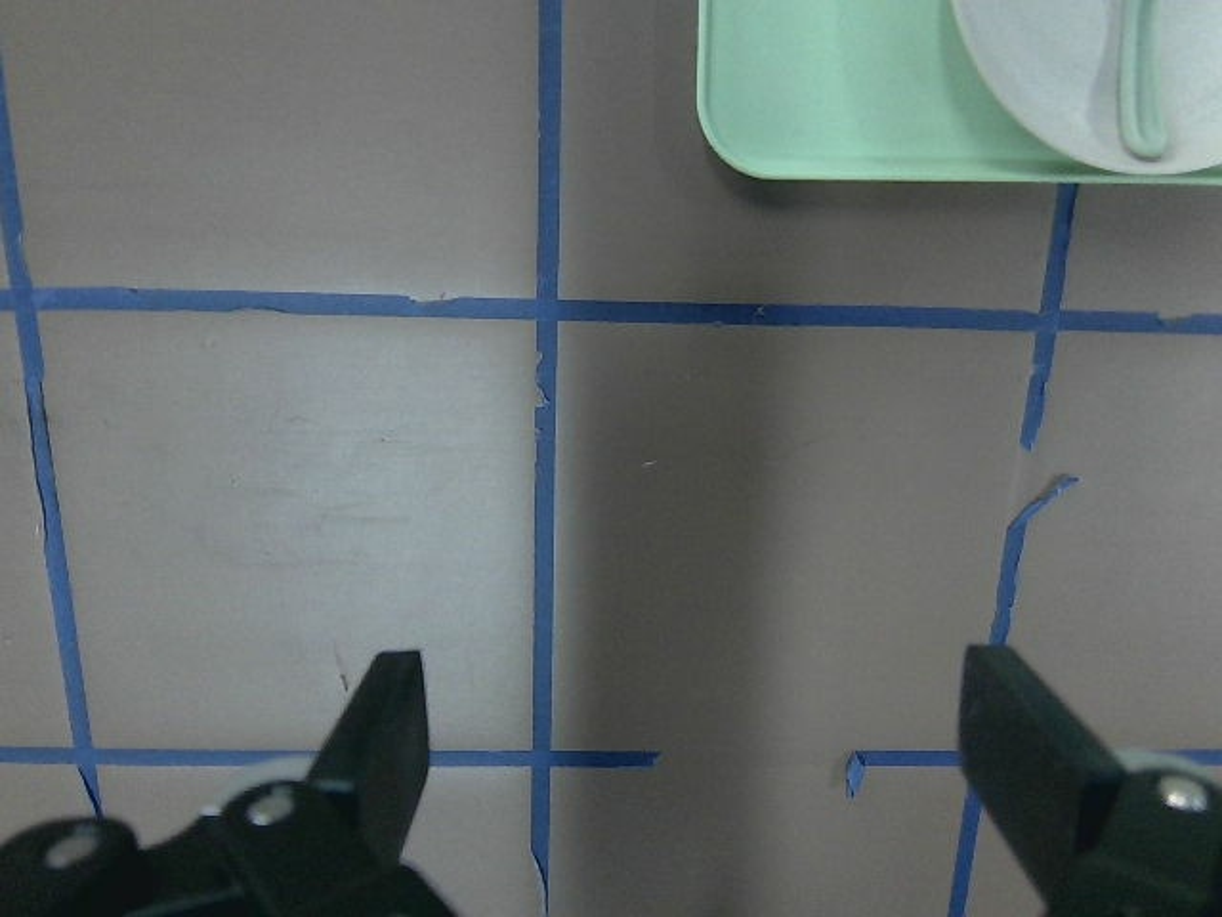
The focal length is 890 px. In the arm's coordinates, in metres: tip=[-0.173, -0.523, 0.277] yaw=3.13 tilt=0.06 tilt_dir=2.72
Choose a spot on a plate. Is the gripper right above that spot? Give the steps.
Plate: pixel (1045, 56)
Spot straight below the gripper: (630, 405)
Gap right in the picture ≈ 0.185 m
Gap up in the picture ≈ 0.151 m
Picture right, in the arm's axes = (cos(yaw), sin(yaw)) = (cos(3.13), sin(3.13)) = (-1.000, 0.012)
Picture up, in the arm's axes = (-sin(yaw), cos(yaw)) = (-0.012, -1.000)
Move = gap right × picture right + gap up × picture up = 0.185 × (-1.000, 0.012) + 0.151 × (-0.012, -1.000) = (-0.187, -0.149) m
Goal = tip + move = (-0.173, -0.523) + (-0.187, -0.149) = (-0.360, -0.672) m
Length of the move = √((-0.187)² + (-0.149)²) = 0.239 m
Lined up (within 0.02 m)? 0.239 ≥ 0.02, so no
